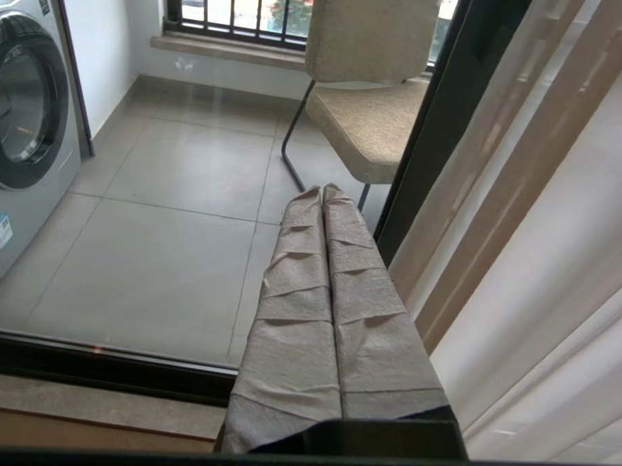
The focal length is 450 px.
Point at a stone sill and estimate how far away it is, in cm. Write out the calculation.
Location: (71, 398)
Edges: (70, 420), (75, 386)
Span in pixels = sqrt((75 - 70)**2 + (420 - 386)**2) = 34 px
Actual span ~ 8.0 cm
Depth = focal length * actual span / span in pixels = 450 * 8.0 / 34 = 105.9 cm
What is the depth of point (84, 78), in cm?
159.1
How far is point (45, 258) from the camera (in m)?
1.418
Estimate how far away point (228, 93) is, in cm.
213.9
